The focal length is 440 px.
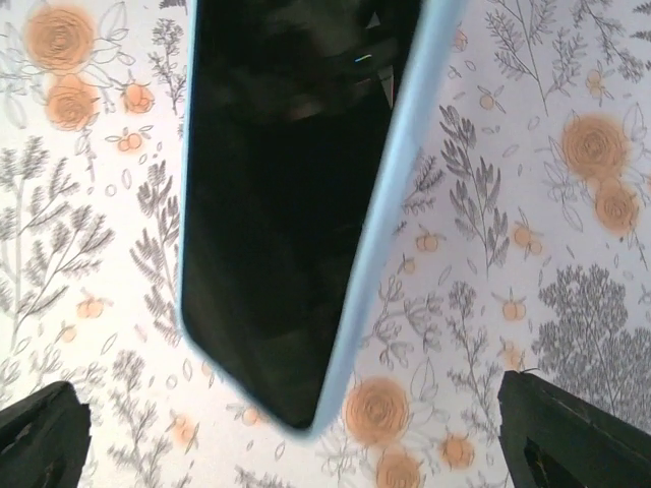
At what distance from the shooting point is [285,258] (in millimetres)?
122

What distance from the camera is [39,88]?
0.790 feet

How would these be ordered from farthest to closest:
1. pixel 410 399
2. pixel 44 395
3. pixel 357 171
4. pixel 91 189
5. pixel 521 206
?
pixel 521 206
pixel 410 399
pixel 91 189
pixel 357 171
pixel 44 395

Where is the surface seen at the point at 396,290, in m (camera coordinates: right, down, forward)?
(0.042, 0.028, 0.270)

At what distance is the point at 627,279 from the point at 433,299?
13.0cm

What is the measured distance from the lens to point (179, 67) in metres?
0.26

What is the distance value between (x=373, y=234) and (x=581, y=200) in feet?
0.81

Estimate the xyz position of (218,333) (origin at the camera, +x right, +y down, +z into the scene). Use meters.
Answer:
(-0.036, 0.030, 0.142)

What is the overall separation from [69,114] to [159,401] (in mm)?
175

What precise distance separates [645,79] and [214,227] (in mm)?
321

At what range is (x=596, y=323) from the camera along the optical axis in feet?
0.95

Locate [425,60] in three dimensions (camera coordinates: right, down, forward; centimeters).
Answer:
(1.8, -3.4, 8.4)

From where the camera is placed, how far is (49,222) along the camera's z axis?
0.24m

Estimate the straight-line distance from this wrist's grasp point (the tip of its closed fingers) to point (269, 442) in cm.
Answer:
17.7

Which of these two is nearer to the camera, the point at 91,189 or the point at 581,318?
the point at 91,189

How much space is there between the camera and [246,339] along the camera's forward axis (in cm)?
13.5

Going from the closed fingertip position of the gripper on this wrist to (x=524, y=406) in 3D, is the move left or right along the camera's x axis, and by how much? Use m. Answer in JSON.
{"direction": "right", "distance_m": 0.047}

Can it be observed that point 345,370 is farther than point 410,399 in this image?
No

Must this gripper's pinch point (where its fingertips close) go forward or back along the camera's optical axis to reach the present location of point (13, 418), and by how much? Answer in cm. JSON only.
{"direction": "back", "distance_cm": 2.4}

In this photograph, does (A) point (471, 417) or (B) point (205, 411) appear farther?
(A) point (471, 417)

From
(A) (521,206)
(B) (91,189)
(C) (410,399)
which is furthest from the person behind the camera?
(A) (521,206)

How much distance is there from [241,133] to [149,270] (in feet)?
0.51

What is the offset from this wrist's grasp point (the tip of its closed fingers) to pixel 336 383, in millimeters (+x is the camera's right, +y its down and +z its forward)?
(9, 5, 28)

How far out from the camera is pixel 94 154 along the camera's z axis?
244 mm

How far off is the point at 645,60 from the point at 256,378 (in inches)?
13.23

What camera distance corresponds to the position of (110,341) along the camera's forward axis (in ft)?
0.78

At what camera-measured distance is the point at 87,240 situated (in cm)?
24.0
